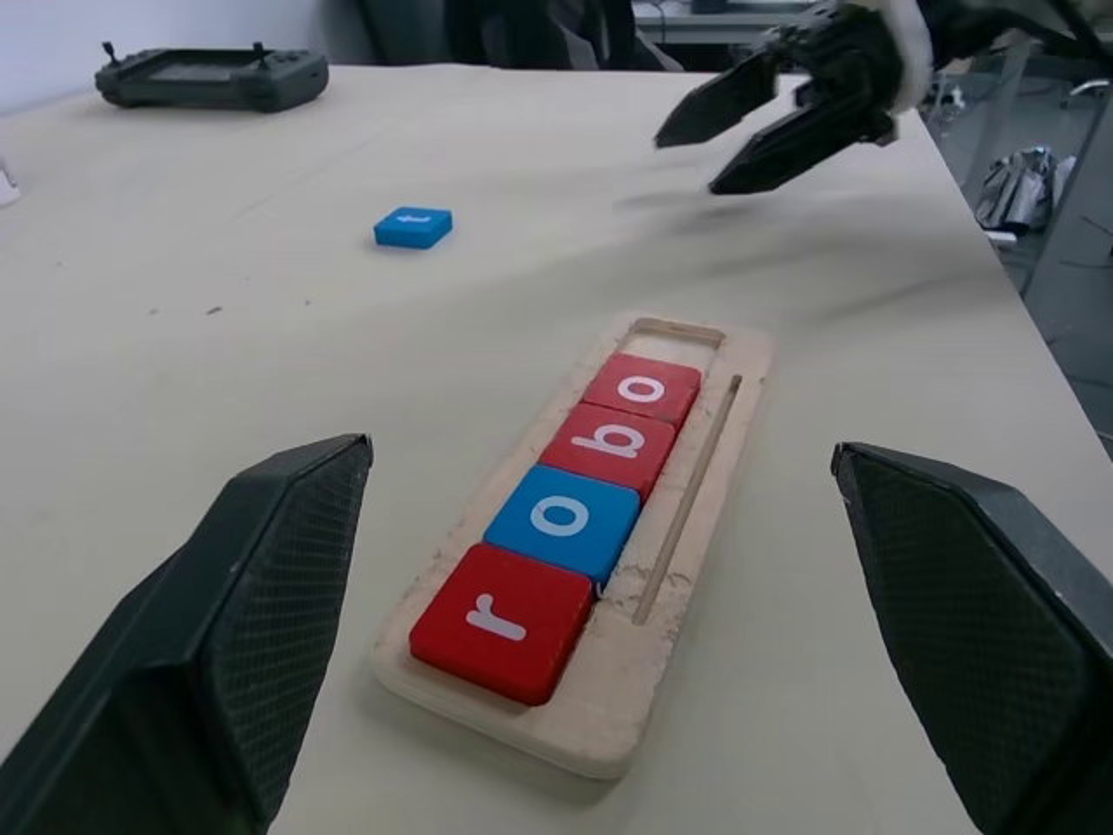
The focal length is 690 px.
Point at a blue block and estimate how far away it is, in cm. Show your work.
Pixel: (566, 521)
Edge pixels: (509, 496), (626, 542)
Apparent size = √((626 − 509)² + (542 − 496)²) = 126 px
Physical size ≈ 3.5 cm
Distance = focal length × physical size ÷ apparent size = 690 × 3.5 ÷ 126 = 19.2 cm
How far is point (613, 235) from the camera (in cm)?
36.8
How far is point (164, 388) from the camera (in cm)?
26.6
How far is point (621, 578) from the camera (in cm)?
17.1
